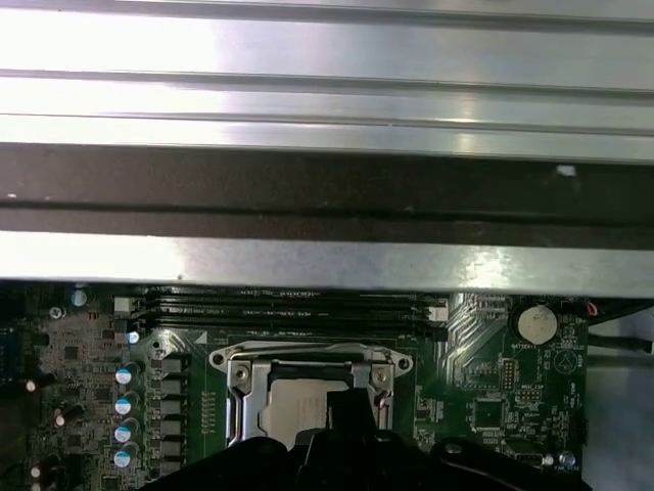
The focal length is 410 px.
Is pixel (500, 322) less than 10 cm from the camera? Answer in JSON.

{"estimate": false}

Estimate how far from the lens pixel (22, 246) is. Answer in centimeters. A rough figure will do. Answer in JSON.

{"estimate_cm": 5}

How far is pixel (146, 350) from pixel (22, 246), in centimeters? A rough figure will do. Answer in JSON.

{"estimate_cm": 17}

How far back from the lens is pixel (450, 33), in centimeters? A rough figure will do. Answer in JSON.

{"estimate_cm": 23}

